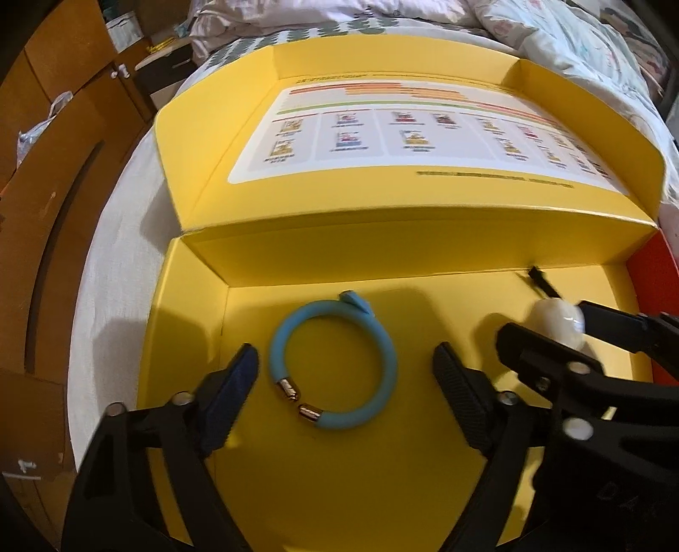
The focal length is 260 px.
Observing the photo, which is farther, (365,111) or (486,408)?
(365,111)

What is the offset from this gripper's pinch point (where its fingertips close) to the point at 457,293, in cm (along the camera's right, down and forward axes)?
(6.3, -2.6, 0.0)

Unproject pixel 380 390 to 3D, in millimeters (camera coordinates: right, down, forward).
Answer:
(17, 50, 107)

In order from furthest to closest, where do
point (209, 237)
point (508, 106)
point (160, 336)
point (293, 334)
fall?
point (508, 106), point (293, 334), point (209, 237), point (160, 336)

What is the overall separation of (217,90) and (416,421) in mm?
211

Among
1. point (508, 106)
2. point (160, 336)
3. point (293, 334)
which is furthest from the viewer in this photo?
point (508, 106)

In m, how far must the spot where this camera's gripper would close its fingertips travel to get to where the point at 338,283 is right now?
0.033

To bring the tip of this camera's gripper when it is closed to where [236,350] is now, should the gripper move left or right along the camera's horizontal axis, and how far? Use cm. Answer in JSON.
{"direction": "left", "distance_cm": 5.6}

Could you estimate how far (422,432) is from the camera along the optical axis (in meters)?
0.101

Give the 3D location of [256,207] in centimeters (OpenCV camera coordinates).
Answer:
(-3.5, -2.9, 10.4)

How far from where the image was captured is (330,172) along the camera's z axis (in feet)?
0.366

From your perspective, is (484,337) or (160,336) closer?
(160,336)

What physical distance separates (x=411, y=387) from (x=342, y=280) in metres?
0.066

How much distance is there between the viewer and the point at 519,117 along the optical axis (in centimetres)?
15.2

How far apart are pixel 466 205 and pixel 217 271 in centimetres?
12.7

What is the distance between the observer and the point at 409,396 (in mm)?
110

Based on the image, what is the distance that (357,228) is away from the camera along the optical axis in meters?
0.107

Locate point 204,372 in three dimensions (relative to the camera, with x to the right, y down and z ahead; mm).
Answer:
(-69, 48, 115)

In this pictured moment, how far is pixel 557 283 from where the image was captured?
0.410 feet

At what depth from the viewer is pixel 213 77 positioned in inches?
4.27

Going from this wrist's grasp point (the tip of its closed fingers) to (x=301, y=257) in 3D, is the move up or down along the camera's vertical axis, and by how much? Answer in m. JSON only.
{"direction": "up", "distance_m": 0.044}

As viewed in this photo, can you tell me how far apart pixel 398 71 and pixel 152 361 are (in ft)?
1.098

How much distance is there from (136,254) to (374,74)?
0.287 metres

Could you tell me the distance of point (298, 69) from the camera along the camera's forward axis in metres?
0.229

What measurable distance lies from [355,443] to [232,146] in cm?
17.9

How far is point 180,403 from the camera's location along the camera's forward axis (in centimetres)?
6.5
